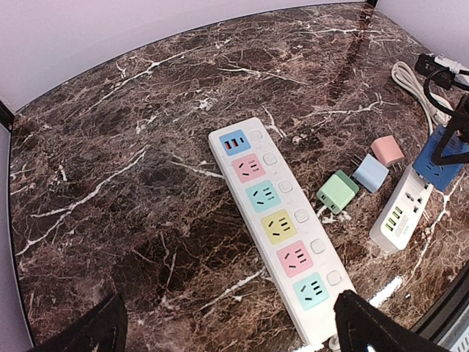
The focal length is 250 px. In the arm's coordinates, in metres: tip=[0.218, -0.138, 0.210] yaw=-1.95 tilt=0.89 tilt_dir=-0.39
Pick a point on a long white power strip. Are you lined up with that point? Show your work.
Long white power strip: pixel (275, 220)
Going straight down, the gripper lands at: (232, 301)
Error right in the image ≈ 0.051 m
Error up in the image ≈ 0.091 m
Image right, in the arm's axes = (cos(yaw), sin(yaw)) = (cos(-1.95), sin(-1.95)) = (-0.370, -0.929)
Image up, in the arm's axes = (-sin(yaw), cos(yaw)) = (0.929, -0.370)
Move = error right · image right + error up · image up = 0.051 · (-0.370, -0.929) + 0.091 · (0.929, -0.370) = (0.066, -0.081) m
New position = tip + move = (0.218, -0.138) + (0.066, -0.081) = (0.284, -0.219) m
Distance to move = √(0.066² + (-0.081)²) = 0.104 m
Lined up (within 0.02 m)? 0.104 ≥ 0.02, so no
